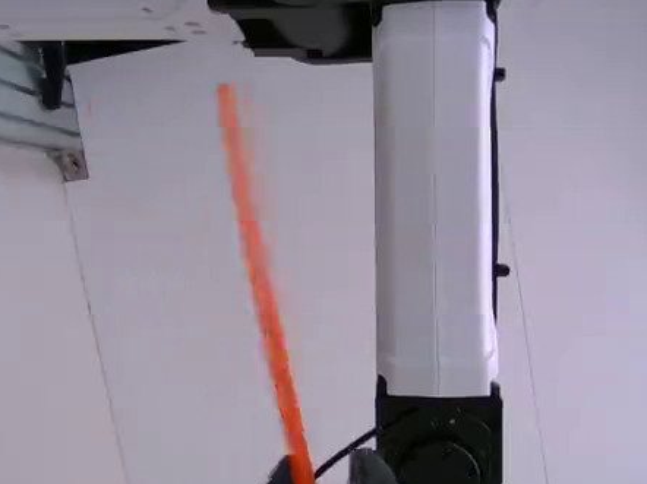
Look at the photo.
Next: the spot at pixel (135, 465) or the spot at pixel (404, 224), which is closer to the camera?
[1] the spot at pixel (404, 224)
[2] the spot at pixel (135, 465)

[1] the spot at pixel (404, 224)

depth of the spot at pixel (606, 255)
[1] 145.3cm
[2] 38.9cm
[3] 20.2cm
[4] 75.2cm

[4] 75.2cm

If I'm looking through this camera, how far away is the spot at pixel (502, 259)?
[1] 35.7cm
[2] 76.7cm

[2] 76.7cm

